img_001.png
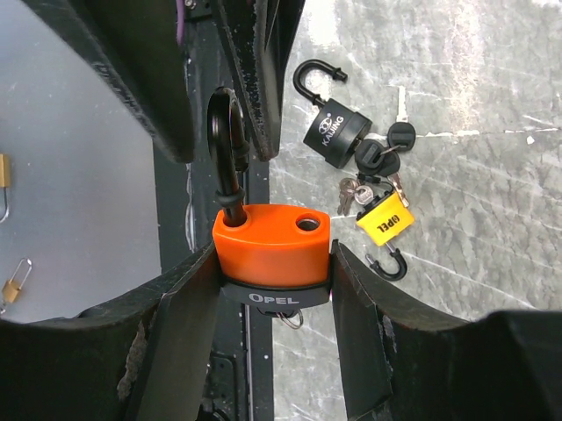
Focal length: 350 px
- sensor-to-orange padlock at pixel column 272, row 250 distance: 4.6 in
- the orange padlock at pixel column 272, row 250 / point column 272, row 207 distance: 0.7 in
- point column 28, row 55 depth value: 19.8 in
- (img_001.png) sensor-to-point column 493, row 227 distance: 12.8 in
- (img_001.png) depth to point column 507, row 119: 12.3 in
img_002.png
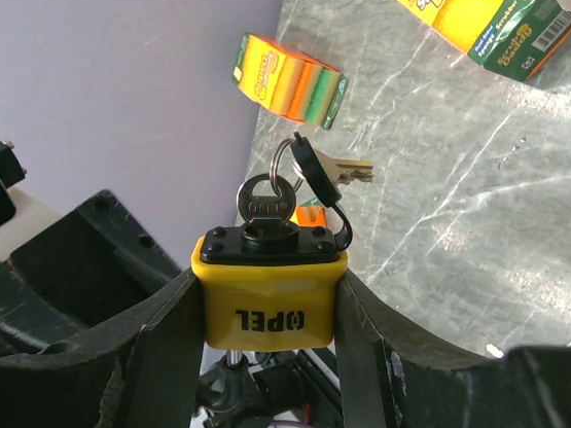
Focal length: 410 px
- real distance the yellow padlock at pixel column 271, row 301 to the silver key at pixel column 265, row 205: 1.2 in
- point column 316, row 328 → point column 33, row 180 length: 21.8 in
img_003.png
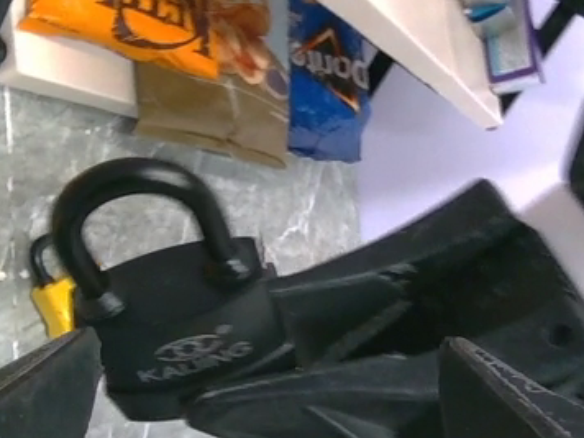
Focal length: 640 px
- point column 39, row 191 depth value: 16.7 in
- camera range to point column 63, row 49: 16.6 in
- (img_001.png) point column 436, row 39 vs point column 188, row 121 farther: point column 436, row 39
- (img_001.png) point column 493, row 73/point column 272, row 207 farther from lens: point column 493, row 73
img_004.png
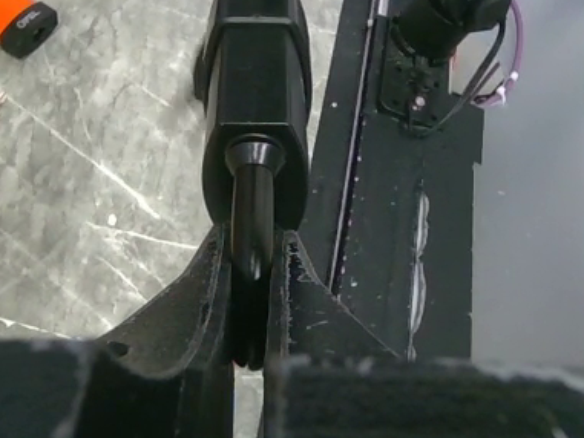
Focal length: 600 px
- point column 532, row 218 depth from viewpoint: 21.9 in
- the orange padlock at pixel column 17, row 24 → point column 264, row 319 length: 16.3 in
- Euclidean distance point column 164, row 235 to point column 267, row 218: 12.5 in
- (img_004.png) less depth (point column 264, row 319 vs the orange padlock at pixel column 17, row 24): point column 264, row 319
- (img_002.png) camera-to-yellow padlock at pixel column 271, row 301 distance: 4.8 in
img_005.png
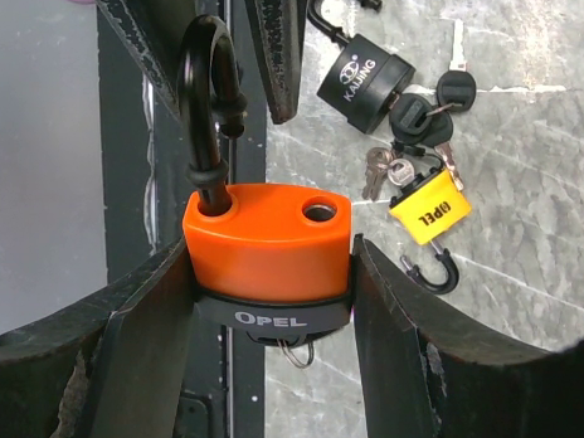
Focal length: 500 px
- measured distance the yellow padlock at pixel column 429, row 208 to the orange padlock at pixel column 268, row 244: 9.5 in
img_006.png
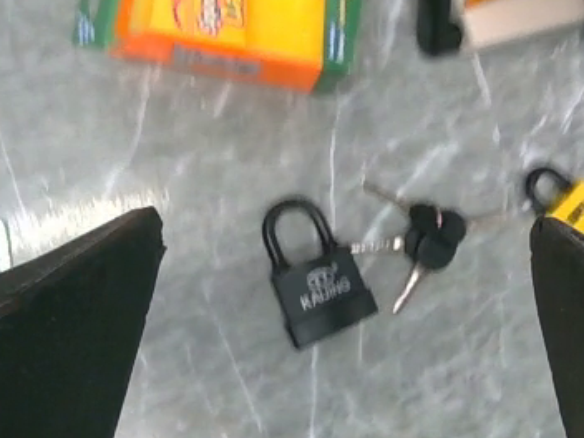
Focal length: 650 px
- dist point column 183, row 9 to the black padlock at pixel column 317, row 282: 7.0 in
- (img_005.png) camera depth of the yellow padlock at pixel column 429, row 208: 13.2 in
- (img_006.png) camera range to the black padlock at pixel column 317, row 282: 15.9 in
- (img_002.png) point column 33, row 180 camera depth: 21.5 in
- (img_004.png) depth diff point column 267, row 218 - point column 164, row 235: -12.1 in
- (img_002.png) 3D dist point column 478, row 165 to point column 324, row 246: 11.6 in
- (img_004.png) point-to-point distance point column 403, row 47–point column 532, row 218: 7.9 in
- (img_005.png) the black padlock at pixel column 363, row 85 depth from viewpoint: 13.3 in
